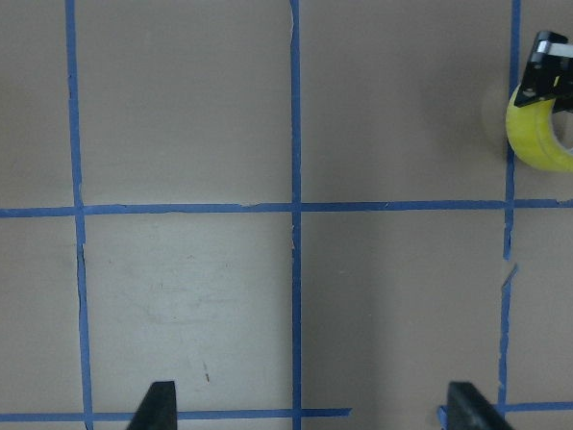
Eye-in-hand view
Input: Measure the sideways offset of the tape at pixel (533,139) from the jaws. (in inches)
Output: 9.3in to the right
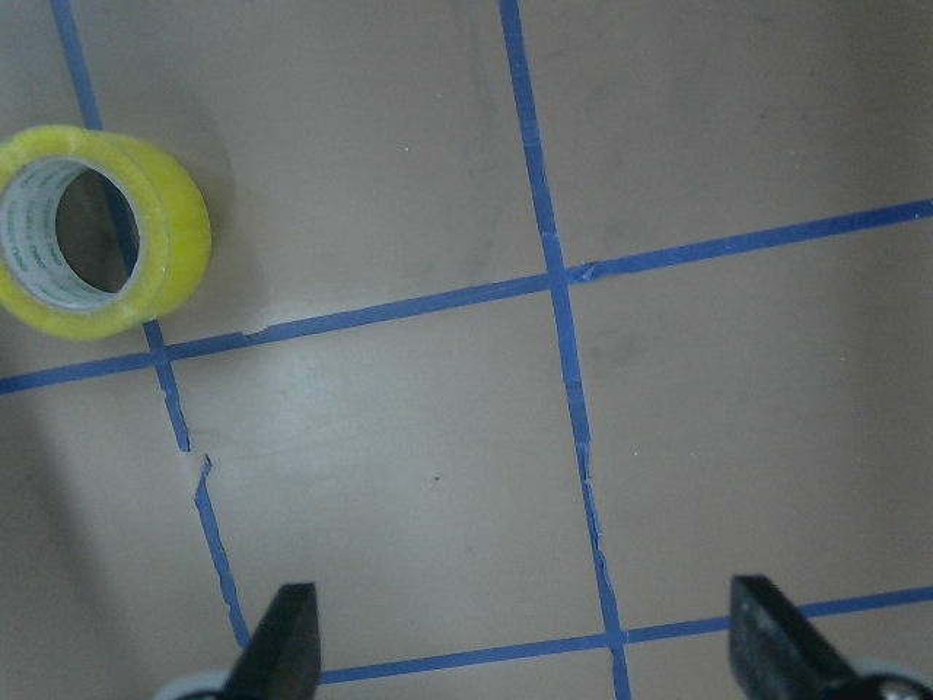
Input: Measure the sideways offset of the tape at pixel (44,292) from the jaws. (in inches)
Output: 9.7in to the left
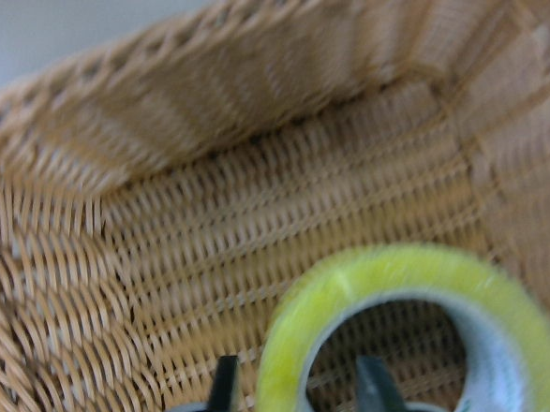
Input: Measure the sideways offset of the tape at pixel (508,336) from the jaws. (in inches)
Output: 3.4in to the right
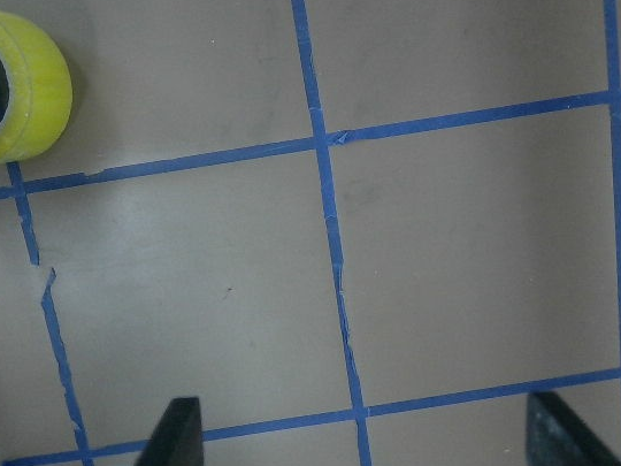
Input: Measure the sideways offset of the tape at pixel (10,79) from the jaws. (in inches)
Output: 8.9in to the left
